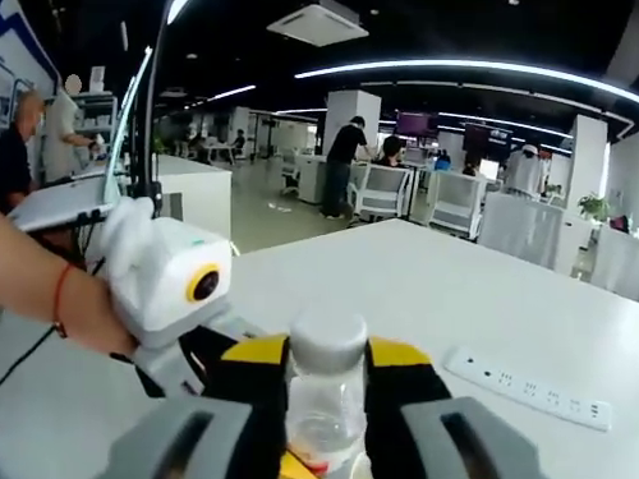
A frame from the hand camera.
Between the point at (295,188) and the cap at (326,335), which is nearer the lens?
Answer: The cap at (326,335).
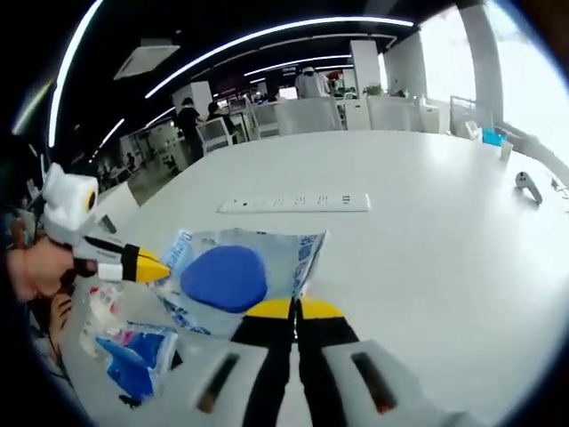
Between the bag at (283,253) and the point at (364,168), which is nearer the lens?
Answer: The bag at (283,253).
